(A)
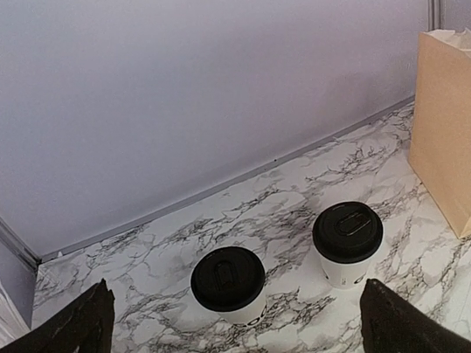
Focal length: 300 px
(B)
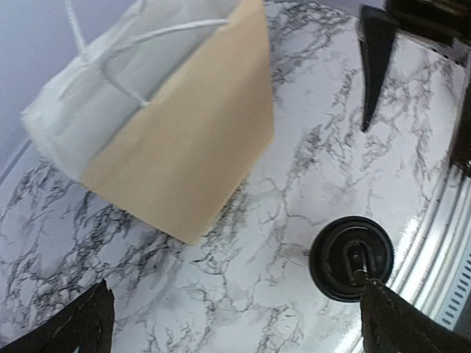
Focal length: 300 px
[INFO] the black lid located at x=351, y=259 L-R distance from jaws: Right 11.0 centimetres.
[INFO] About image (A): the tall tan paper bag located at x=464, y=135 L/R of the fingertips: Right.
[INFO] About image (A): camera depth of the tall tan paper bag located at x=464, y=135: 33.0 centimetres.
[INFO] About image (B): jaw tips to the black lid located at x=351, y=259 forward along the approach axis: 12.3 centimetres.
